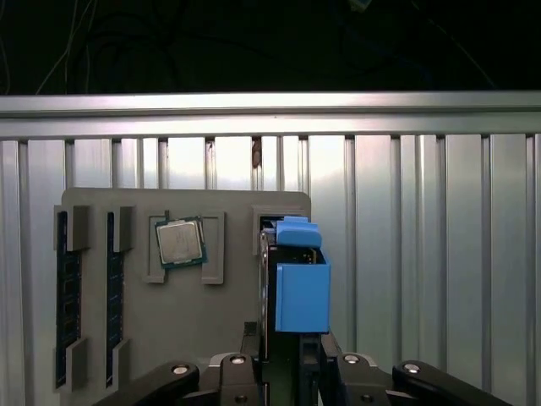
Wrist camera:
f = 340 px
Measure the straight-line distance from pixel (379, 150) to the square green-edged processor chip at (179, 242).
about 18.5 centimeters
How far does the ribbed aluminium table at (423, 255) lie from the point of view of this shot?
about 28.9 centimeters
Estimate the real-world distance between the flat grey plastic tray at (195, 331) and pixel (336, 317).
about 12.0 centimeters
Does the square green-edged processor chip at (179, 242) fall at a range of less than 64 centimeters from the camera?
yes
